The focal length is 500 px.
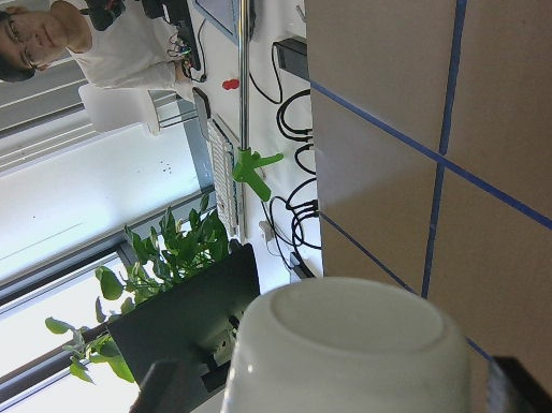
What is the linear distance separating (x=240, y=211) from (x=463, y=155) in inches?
38.90

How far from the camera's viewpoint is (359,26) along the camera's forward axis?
21.28 inches

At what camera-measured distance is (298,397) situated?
11.4 centimetres

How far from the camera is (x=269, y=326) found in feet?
0.419

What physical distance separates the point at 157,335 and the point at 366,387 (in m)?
0.964

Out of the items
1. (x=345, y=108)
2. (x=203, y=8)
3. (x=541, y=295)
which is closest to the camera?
(x=541, y=295)

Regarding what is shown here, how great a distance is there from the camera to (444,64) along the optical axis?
46.2cm

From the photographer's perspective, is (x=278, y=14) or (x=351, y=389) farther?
(x=278, y=14)

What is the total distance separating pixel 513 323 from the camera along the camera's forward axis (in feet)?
1.774

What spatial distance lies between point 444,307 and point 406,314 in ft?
1.819

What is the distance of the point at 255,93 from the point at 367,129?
0.458m

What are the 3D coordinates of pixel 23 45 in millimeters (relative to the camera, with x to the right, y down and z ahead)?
(-639, -408, 1272)

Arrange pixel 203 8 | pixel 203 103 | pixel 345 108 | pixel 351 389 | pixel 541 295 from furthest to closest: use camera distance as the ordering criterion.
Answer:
pixel 203 103, pixel 203 8, pixel 345 108, pixel 541 295, pixel 351 389

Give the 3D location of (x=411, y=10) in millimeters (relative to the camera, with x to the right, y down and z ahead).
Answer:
(129, -188, 466)

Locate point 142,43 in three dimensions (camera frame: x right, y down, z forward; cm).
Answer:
(-39.6, -48.4, 148.0)

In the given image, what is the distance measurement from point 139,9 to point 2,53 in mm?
374

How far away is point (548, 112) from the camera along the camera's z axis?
1.280 feet

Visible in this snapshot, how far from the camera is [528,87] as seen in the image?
39.5cm

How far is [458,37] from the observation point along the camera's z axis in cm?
43.4

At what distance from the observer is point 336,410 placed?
0.363 feet

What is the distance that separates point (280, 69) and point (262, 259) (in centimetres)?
70.2

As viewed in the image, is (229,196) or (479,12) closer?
(479,12)

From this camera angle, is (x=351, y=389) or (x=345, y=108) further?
(x=345, y=108)
